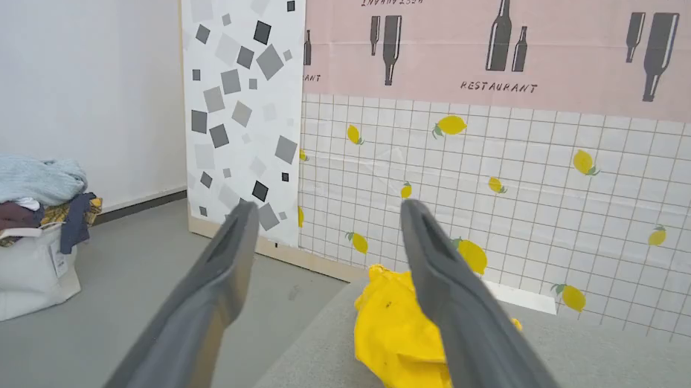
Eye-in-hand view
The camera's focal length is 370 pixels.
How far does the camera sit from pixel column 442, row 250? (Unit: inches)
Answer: 4.0 in
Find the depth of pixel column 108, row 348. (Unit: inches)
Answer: 35.4 in
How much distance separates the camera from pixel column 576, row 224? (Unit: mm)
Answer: 932 mm
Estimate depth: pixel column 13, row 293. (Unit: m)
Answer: 0.935 m
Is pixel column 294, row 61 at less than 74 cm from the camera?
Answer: No
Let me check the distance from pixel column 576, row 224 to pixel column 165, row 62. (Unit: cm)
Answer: 173.9 cm
